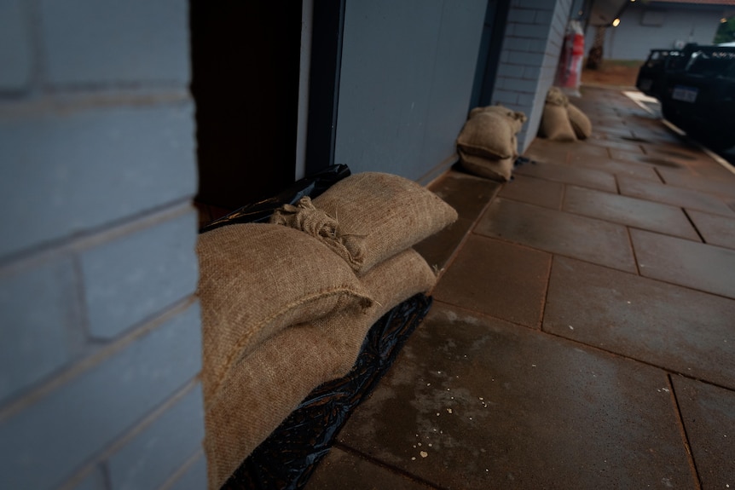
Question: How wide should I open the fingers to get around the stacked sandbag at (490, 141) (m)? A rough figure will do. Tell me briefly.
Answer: Probably around 0.3 m.

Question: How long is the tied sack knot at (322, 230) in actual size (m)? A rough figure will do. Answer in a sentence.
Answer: It's 0.2 m long.

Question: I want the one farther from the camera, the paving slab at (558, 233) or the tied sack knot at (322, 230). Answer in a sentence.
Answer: The paving slab is farther.

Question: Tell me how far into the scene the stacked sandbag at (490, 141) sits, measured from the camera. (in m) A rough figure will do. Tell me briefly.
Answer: Estimated at 2.4 m.

